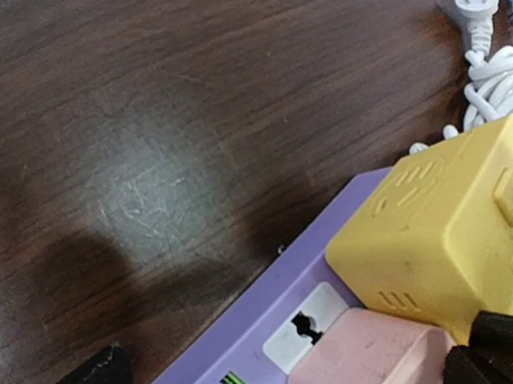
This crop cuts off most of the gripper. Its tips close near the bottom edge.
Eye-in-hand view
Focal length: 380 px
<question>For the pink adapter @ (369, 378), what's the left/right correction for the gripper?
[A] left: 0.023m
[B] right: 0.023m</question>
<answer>B</answer>
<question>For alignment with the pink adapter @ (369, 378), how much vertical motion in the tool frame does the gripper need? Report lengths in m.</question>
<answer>Down: 0.004m</answer>
